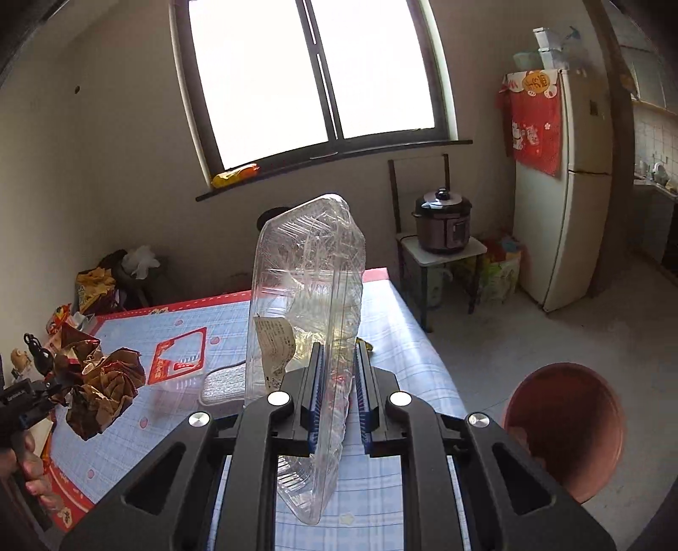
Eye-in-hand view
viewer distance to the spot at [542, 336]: 111.8 cm
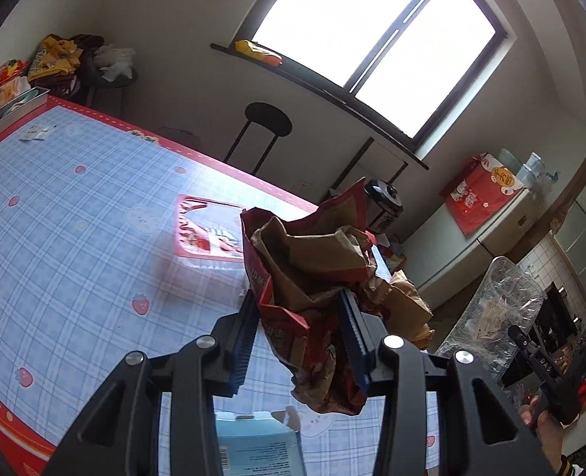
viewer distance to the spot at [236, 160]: 138.1 cm
